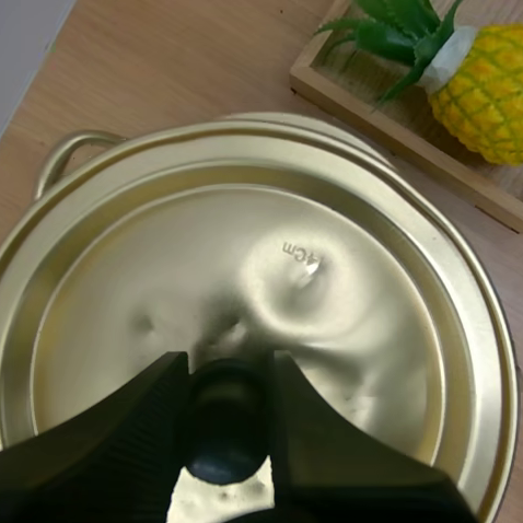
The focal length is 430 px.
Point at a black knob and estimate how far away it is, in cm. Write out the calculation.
Position in the image: (224, 439)
Opposite edges: (220, 485), (227, 359)
Size in pixels = sqrt((227 - 220)^2 + (485 - 359)^2) = 126 px
Physical size ≈ 3.4 cm
Distance from the camera = focal length * physical size / size in pixels = 430 * 3.4 / 126 = 11.6 cm
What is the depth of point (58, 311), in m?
0.138
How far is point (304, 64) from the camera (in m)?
0.230
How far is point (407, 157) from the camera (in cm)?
23.7
